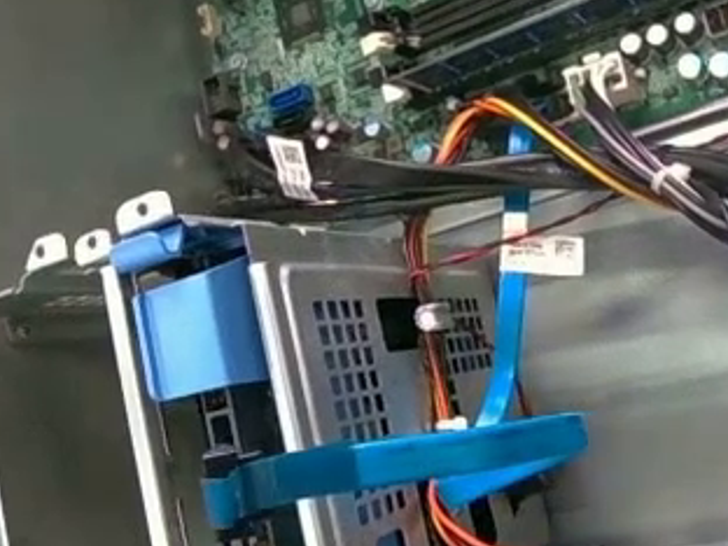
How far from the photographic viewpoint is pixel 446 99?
33.1cm

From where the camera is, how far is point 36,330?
0.284 m

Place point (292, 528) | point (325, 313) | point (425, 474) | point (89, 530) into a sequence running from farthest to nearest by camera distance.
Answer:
1. point (89, 530)
2. point (325, 313)
3. point (292, 528)
4. point (425, 474)

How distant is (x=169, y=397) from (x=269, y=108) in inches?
7.27

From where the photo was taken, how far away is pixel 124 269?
22.1cm

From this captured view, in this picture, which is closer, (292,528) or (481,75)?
(292,528)

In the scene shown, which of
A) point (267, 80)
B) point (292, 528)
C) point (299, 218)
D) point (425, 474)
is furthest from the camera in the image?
point (267, 80)

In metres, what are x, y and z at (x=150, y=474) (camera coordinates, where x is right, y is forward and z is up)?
(-0.051, 0.224, -0.048)

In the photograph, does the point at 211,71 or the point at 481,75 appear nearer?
the point at 481,75

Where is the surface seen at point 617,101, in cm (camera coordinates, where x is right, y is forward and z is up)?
(8.1, 29.1, 5.5)

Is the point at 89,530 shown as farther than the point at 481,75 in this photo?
No

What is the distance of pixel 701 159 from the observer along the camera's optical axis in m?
0.243

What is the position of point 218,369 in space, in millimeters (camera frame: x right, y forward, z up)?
(-32, 210, -22)

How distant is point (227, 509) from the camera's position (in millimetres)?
143

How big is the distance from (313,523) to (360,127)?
0.182 m

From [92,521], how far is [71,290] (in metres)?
0.071

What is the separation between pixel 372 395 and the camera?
247 mm

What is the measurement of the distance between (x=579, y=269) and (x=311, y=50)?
155 mm

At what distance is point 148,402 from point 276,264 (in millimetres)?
45

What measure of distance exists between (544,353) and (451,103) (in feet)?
0.315

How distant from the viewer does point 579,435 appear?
0.595ft

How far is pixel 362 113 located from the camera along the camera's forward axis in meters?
0.354

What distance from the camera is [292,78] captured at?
1.217ft
